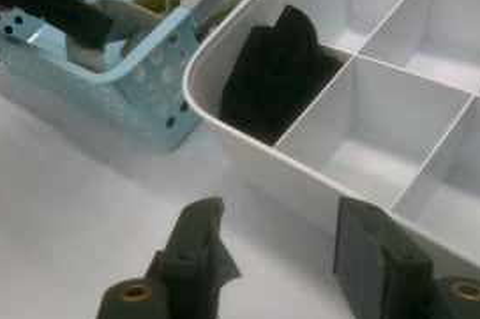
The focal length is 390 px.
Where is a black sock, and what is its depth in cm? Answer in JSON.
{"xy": [276, 71], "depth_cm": 19.5}
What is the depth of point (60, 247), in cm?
27.1
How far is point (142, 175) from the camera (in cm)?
27.8
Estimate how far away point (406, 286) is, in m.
0.072
